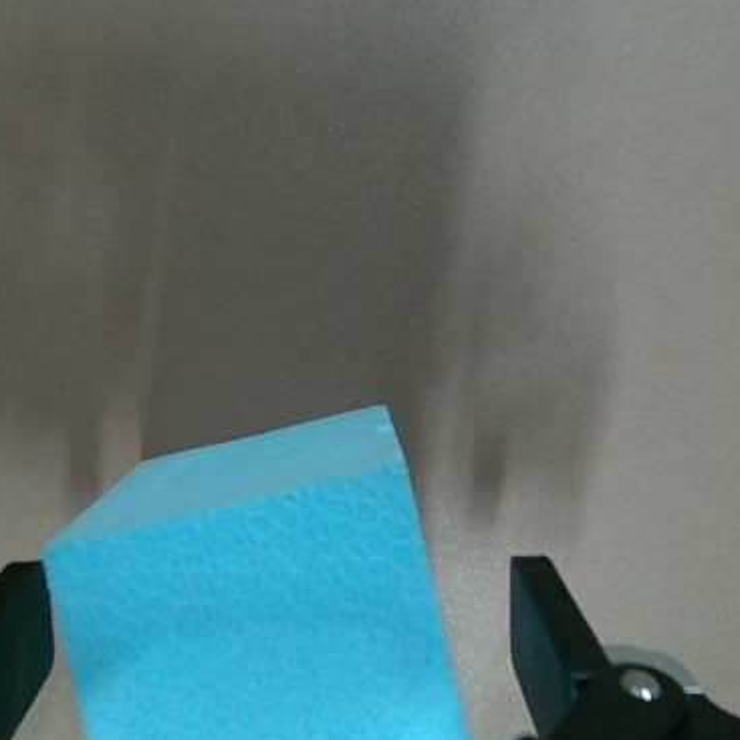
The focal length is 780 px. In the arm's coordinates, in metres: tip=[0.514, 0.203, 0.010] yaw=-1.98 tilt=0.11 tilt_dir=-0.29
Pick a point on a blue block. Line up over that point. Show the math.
Blue block: pixel (244, 595)
Where the gripper would land: (281, 569)
Error right in the picture ≈ -0.002 m
Error up in the picture ≈ 0.014 m (as if seen from straight overhead; perspective puts the point's pixel below the landing spot)
Picture right, in the arm's axes = (cos(yaw), sin(yaw)) = (cos(-1.98), sin(-1.98)) = (-0.398, -0.917)
Picture up, in the arm's axes = (-sin(yaw), cos(yaw)) = (0.917, -0.398)
Move = error right · picture right + error up · picture up = -0.002 · (-0.398, -0.917) + 0.014 · (0.917, -0.398) = (0.014, -0.004) m
New position = tip + move = (0.514, 0.203) + (0.014, -0.004) = (0.528, 0.199) m
Distance to move = √(0.014² + (-0.004)²) = 0.015 m
Lined up before moving (within 0.02 m)? 0.015 < 0.02, so yes
